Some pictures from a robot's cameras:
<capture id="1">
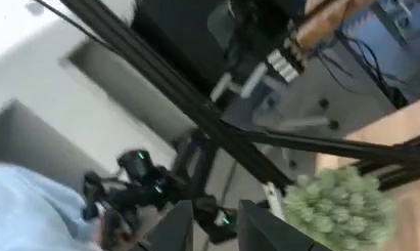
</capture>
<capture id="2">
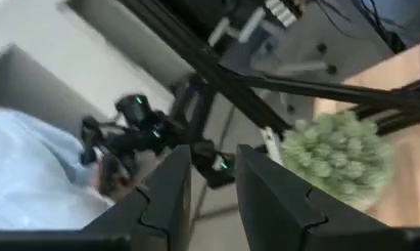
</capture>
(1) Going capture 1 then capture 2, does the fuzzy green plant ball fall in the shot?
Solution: No.
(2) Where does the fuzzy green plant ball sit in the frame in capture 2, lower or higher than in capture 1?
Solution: Higher.
